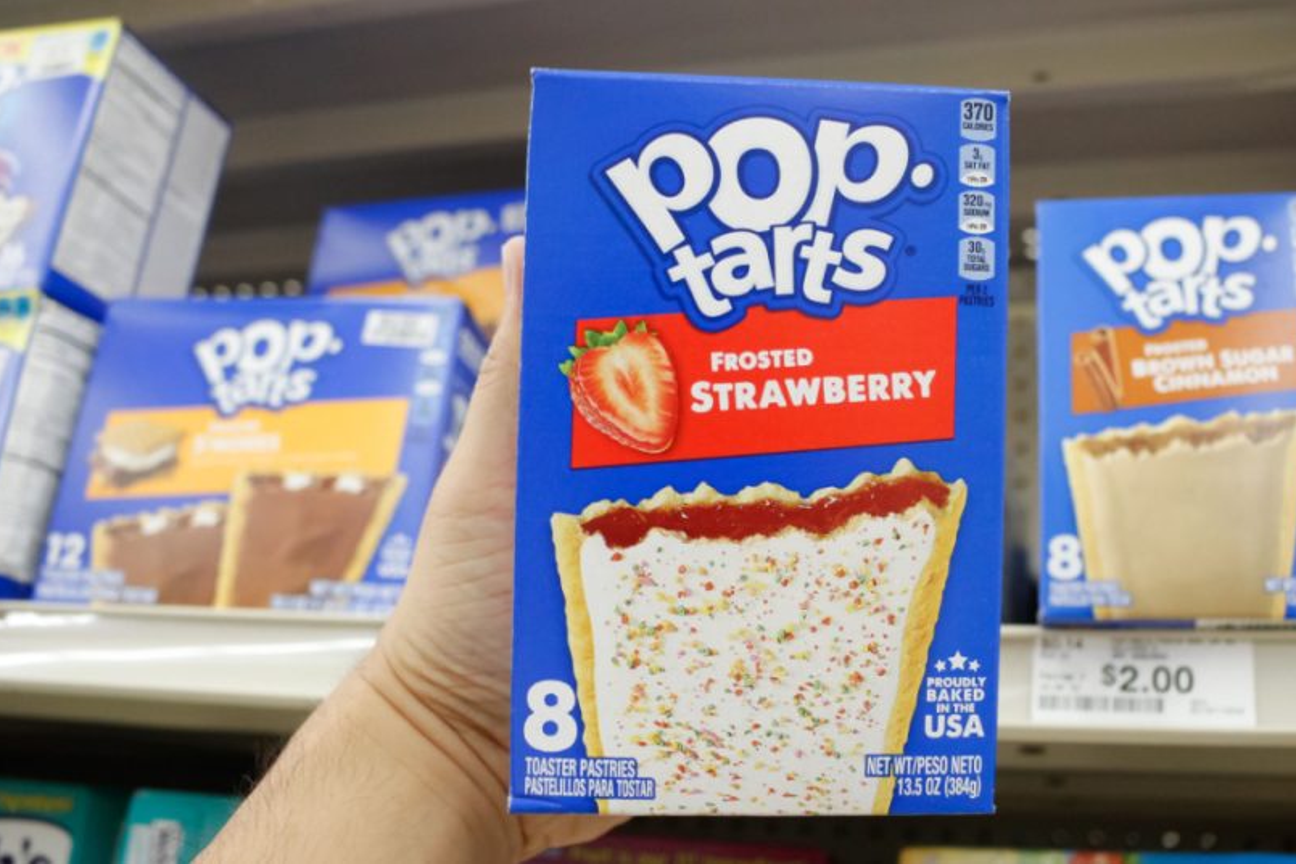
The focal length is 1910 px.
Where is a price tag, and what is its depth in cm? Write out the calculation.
Pixel: (1142, 681)
Edges: (1032, 678), (1253, 682)
Size in pixels = √((1253 − 1032)² + (682 − 678)²) = 221 px
Physical size ≈ 8.6 cm
Distance from the camera = focal length × physical size / size in pixels = 1910 × 8.6 / 221 = 74.3 cm
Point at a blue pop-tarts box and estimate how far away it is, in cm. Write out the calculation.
Pixel: (762, 448)
Edges: (749, 810), (768, 84)
Size in pixels = √((768 − 749)² + (810 − 84)²) = 726 px
Physical size ≈ 21.6 cm
Distance from the camera = focal length × physical size / size in pixels = 1910 × 21.6 / 726 = 56.8 cm
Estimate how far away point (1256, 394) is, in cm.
76.8
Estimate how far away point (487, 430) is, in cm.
64.2
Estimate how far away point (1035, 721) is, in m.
0.747
